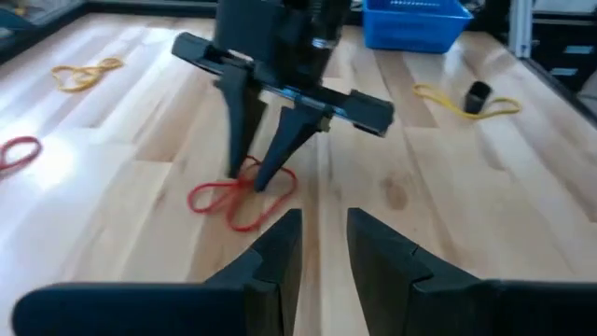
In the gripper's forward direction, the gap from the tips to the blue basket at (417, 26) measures 15.0 in.
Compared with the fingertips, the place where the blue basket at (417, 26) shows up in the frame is higher.
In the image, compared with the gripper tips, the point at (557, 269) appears lower.
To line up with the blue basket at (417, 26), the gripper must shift right.
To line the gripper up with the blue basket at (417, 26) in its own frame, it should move 6.2 in right and 4.1 in up.
